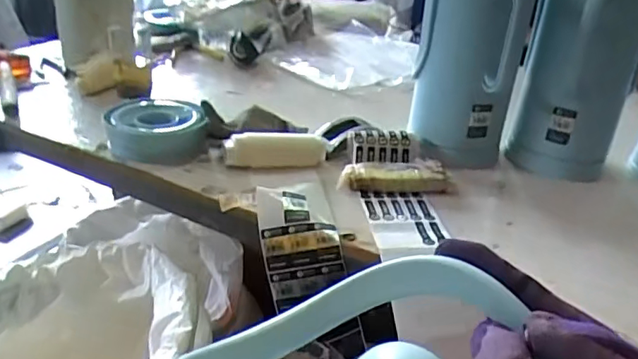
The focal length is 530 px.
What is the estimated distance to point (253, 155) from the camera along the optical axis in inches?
30.80

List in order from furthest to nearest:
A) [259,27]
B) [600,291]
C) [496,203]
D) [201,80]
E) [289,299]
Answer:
1. [259,27]
2. [201,80]
3. [496,203]
4. [289,299]
5. [600,291]

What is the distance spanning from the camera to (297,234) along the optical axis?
0.663m

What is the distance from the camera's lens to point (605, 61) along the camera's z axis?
747 millimetres

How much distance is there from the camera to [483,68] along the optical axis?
107.2 cm

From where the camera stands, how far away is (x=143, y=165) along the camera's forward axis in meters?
0.777

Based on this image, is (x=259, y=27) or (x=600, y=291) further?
(x=259, y=27)

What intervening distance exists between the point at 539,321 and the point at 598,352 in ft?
0.088

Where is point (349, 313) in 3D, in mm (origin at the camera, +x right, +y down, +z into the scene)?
(18, 79, 315)

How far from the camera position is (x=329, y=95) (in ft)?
3.808

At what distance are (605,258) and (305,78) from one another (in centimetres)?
75.2

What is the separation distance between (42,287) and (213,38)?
32.67 inches

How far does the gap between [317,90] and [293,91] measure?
58 millimetres

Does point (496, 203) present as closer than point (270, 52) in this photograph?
Yes

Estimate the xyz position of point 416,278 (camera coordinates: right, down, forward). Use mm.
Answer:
(55, 56, 302)

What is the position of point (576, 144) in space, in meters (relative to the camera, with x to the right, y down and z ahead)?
(0.389, -0.053, 0.807)

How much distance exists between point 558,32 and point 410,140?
25.4 centimetres

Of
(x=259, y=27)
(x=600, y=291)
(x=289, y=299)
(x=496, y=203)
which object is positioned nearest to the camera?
(x=600, y=291)

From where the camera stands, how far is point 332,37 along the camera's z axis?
4.992 ft

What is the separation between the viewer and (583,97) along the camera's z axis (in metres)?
0.761

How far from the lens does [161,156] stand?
2.587 feet

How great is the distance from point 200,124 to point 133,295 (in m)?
0.277

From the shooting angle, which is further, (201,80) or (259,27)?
(259,27)
